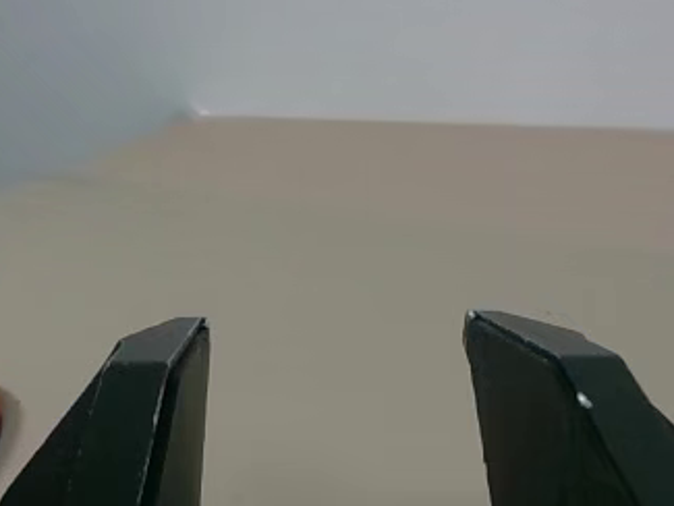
Input: Give me the depth of point (113, 374).
Output: 2.9 inches.
Input: Guess how far point (629, 478) is from the lens.
Output: 2.6 inches.
Input: Is point (115, 363) in excess of 1.7 inches from the lens? Answer yes or no.
Output: Yes.
Input: Estimate depth: point (625, 473).
Output: 2.6 inches.
Input: If you stretched a string from point (625, 473) straight to point (612, 504), how long would it be?
Output: 0.1 inches.
